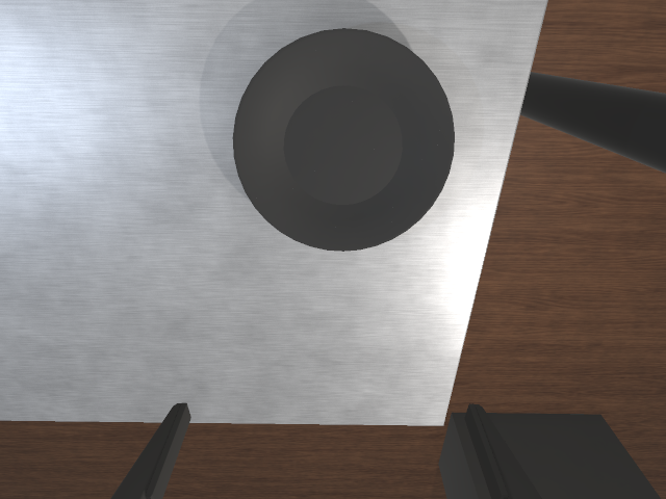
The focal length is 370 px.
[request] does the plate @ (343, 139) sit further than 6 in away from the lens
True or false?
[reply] True.
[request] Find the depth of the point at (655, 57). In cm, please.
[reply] Around 105.3 cm.
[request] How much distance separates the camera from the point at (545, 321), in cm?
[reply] Around 151.9 cm.
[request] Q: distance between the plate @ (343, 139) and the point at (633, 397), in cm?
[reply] Around 212.0 cm.
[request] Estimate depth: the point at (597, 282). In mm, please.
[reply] Around 1425 mm.
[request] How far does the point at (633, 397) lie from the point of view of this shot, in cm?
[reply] Around 173.8 cm.
